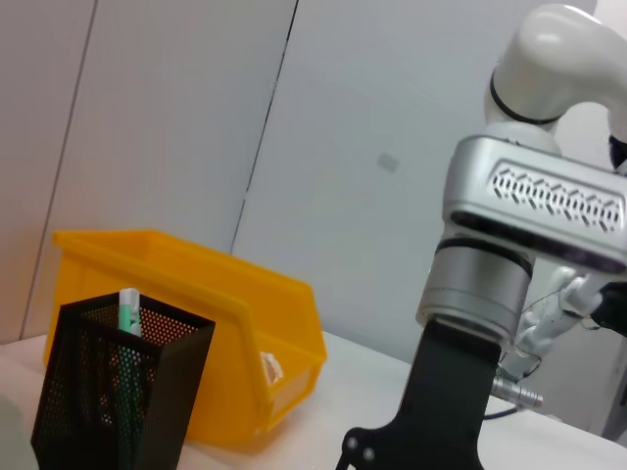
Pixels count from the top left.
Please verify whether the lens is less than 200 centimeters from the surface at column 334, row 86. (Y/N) Y
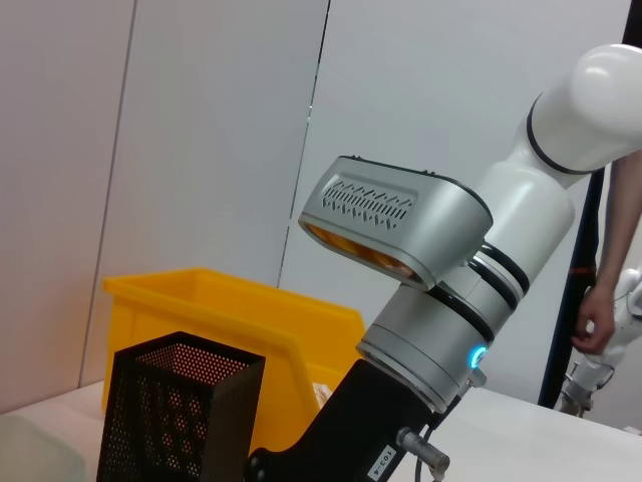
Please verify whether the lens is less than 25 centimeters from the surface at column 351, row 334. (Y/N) N
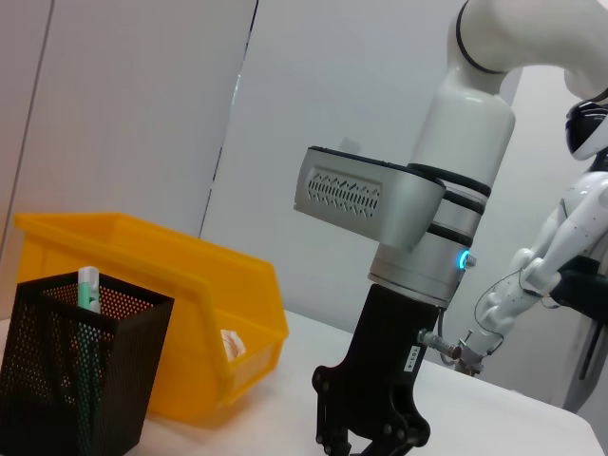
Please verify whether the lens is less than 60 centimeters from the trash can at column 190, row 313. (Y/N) Y
